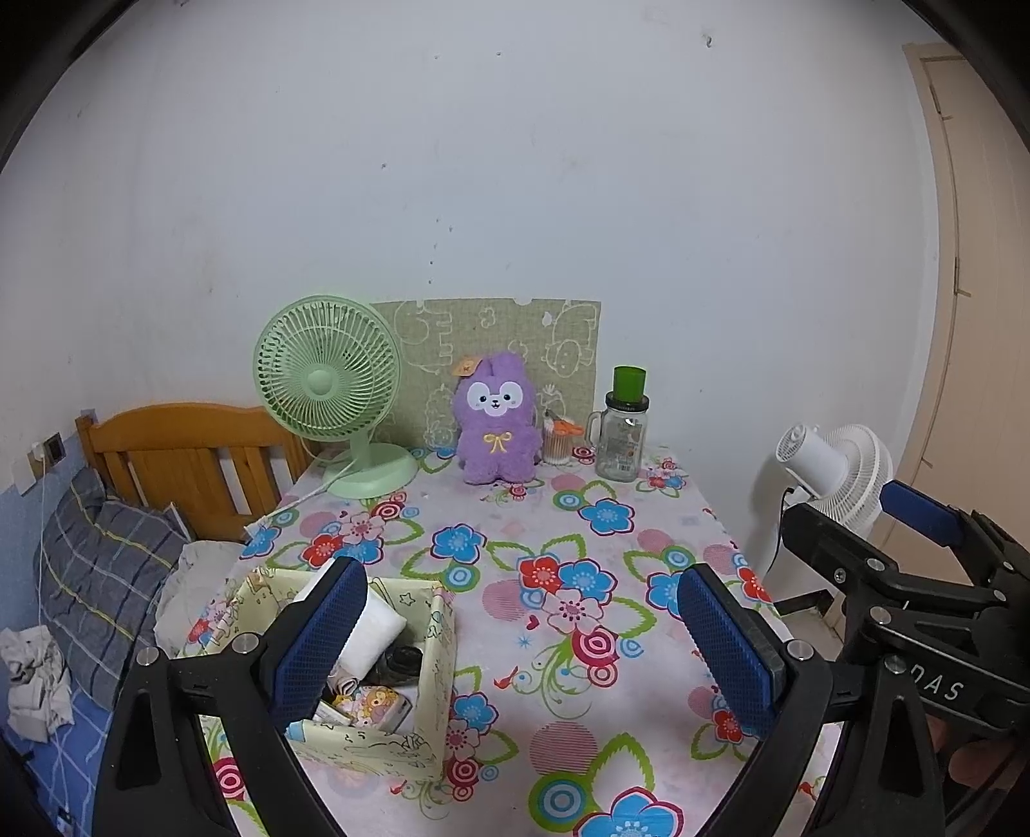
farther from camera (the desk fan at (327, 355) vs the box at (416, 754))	desk fan
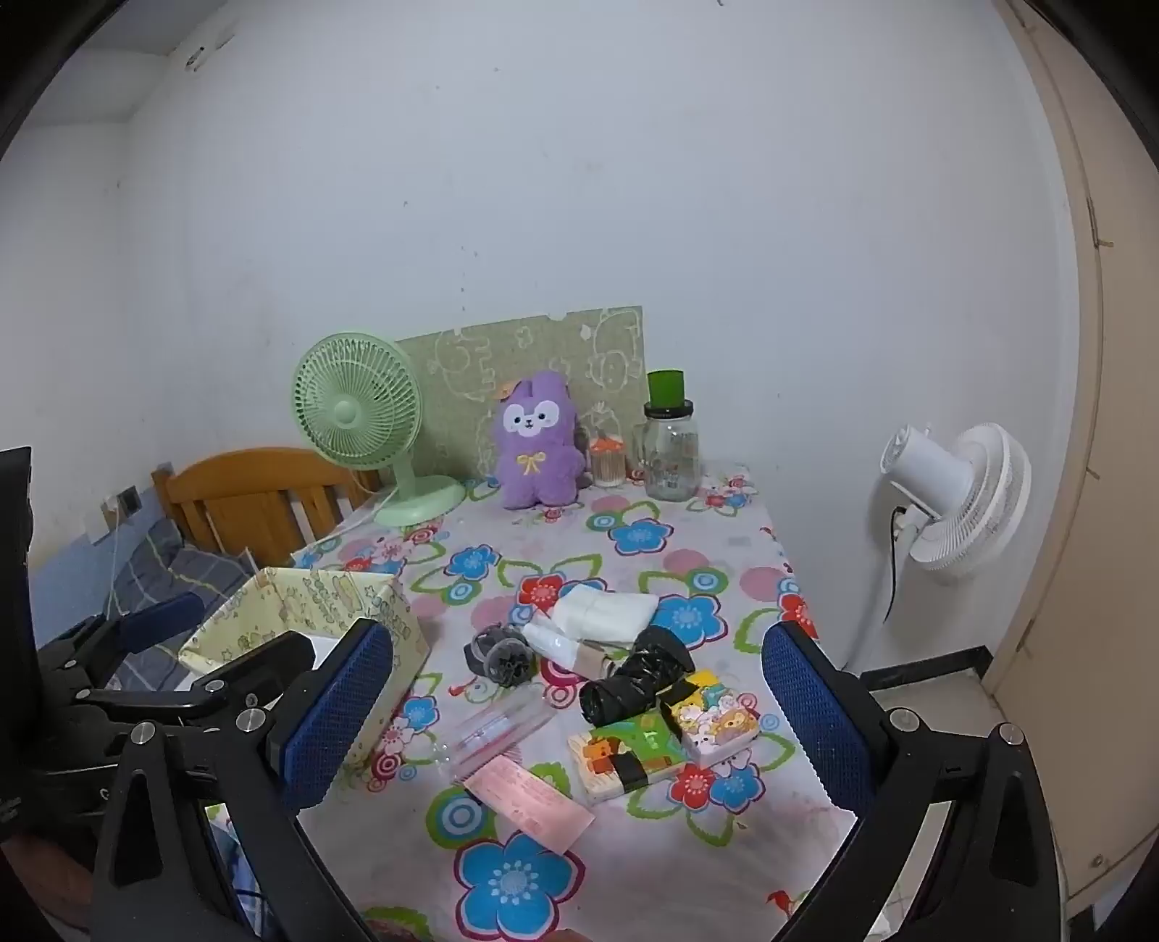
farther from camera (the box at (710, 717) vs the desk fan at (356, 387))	desk fan
